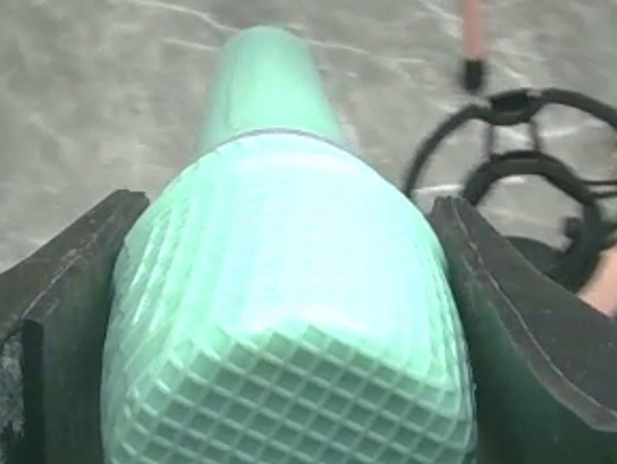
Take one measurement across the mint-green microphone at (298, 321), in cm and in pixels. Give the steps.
Physical size ~ 4.0 cm
Edge pixels: (111, 321), (458, 321)
Size in pixels = 458 - 111 = 347 px
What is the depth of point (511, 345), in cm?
8.6
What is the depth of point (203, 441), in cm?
9.5
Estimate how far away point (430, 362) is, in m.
0.10
